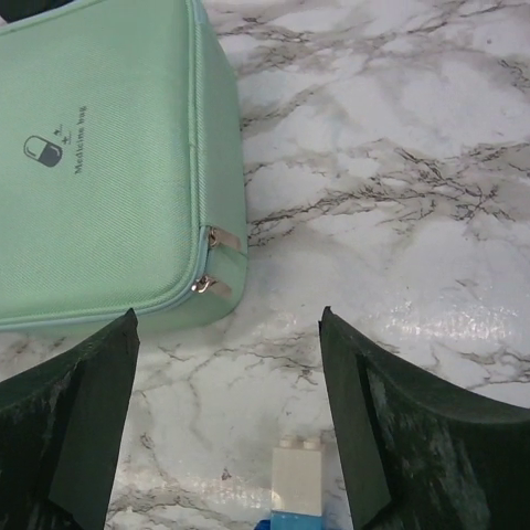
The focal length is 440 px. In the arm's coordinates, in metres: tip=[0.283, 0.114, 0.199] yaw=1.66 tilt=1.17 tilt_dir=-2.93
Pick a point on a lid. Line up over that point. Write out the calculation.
Lid: pixel (67, 210)
Going straight down, the gripper lands at: (307, 360)
Offset right in the image ≈ -0.144 m
Offset up in the image ≈ 0.097 m
Image right, in the arm's axes = (cos(yaw), sin(yaw)) = (cos(1.66), sin(1.66)) = (-0.089, 0.996)
Image up, in the arm's axes = (-sin(yaw), cos(yaw)) = (-0.996, -0.089)
Move = offset right · image right + offset up · image up = -0.144 · (-0.089, 0.996) + 0.097 · (-0.996, -0.089) = (-0.084, -0.152) m
New position = tip + move = (0.283, 0.114) + (-0.084, -0.152) = (0.199, -0.038) m
Length of the move = √((-0.084)² + (-0.152)²) = 0.174 m
Lined up before moving (within 0.02 m)? 0.174 ≥ 0.02, so no
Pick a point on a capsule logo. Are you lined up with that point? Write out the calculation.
Capsule logo: pixel (40, 149)
Going straight down, the gripper lands at: (307, 360)
Offset right in the image ≈ -0.173 m
Offset up in the image ≈ 0.148 m
Image right, in the arm's axes = (cos(yaw), sin(yaw)) = (cos(1.66), sin(1.66)) = (-0.089, 0.996)
Image up, in the arm's axes = (-sin(yaw), cos(yaw)) = (-0.996, -0.089)
Move = offset right · image right + offset up · image up = -0.173 · (-0.089, 0.996) + 0.148 · (-0.996, -0.089) = (-0.132, -0.185) m
New position = tip + move = (0.283, 0.114) + (-0.132, -0.185) = (0.151, -0.071) m
Length of the move = √((-0.132)² + (-0.185)²) = 0.227 m
Lined up (within 0.02 m)? 0.227 ≥ 0.02, so no
